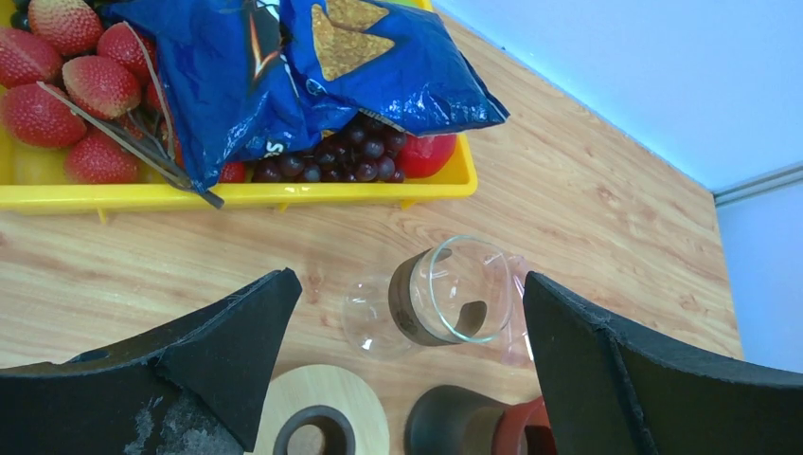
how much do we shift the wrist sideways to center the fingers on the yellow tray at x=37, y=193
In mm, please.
206 mm left.

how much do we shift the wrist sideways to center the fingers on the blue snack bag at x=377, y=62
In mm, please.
24 mm left.

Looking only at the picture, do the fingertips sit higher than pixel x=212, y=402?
Yes.

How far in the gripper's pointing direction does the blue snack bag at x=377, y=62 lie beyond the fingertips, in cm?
Around 21.6 cm.

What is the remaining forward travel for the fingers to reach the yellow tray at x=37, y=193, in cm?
Around 7.7 cm.

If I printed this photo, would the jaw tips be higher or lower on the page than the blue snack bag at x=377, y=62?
Lower.

